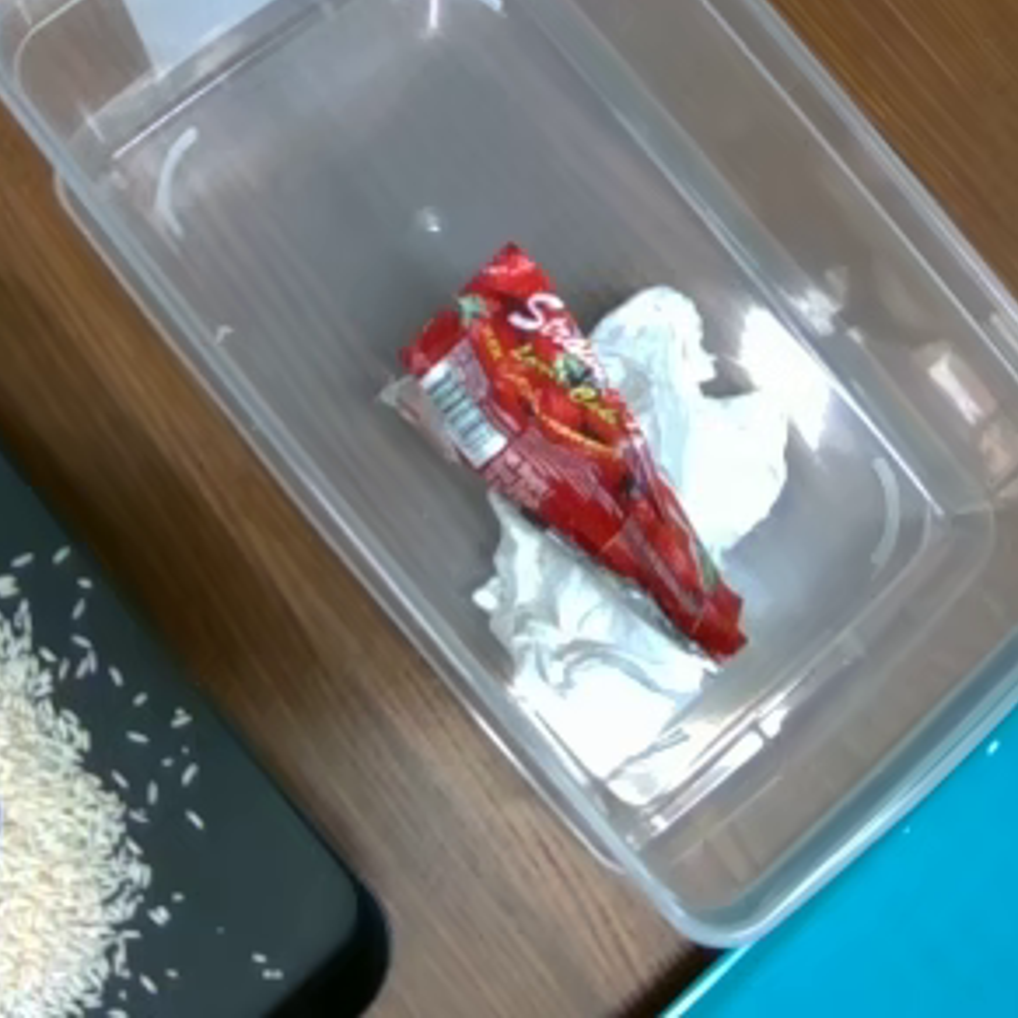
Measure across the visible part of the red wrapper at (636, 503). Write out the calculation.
Actual span ≈ 12.4 cm
Edges: (445, 312), (739, 606)
Span in pixels = √((739 − 445)² + (606 − 312)²) = 416 px
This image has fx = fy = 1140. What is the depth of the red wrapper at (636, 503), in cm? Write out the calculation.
Depth = focal length × actual span / span in pixels = 1140 × 12.4 / 416 = 34.0 cm
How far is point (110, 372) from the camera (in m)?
0.39
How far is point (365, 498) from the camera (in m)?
0.39
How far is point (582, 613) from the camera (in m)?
0.35
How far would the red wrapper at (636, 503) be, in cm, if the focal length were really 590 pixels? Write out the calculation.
Depth = focal length × actual span / span in pixels = 590 × 12.4 / 416 = 17.6 cm
